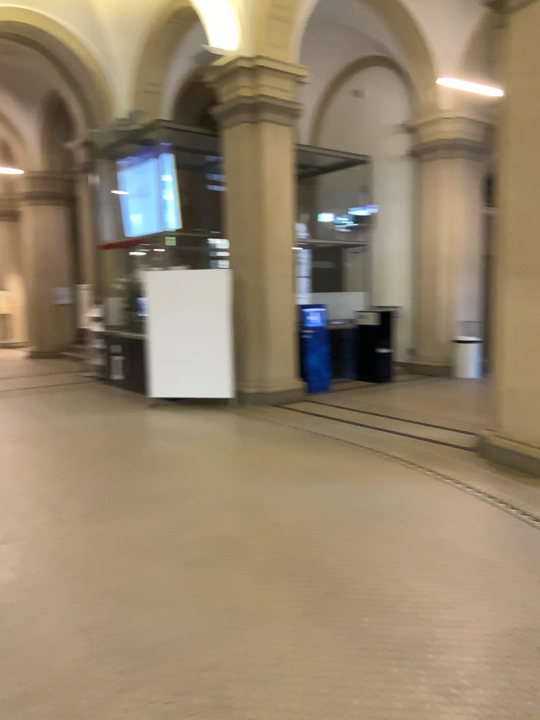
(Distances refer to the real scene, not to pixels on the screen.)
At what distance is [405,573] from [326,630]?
28.6 inches

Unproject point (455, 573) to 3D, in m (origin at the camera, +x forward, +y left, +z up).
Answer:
(3.35, -1.04, -1.23)

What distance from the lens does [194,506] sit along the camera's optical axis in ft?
14.5

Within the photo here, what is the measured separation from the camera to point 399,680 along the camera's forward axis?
2.45m

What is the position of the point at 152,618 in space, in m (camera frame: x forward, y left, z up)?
(2.94, 0.57, -1.30)

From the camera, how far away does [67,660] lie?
2625mm

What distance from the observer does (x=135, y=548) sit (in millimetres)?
3758

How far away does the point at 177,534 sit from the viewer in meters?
3.95

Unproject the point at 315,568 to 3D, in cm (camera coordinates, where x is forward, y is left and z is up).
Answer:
(345, -26, -124)

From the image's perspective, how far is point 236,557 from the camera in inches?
142

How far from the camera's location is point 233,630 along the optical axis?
2832 mm

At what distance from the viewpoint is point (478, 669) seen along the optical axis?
8.23 feet

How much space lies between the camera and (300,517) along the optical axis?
420cm

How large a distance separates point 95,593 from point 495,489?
3049 millimetres
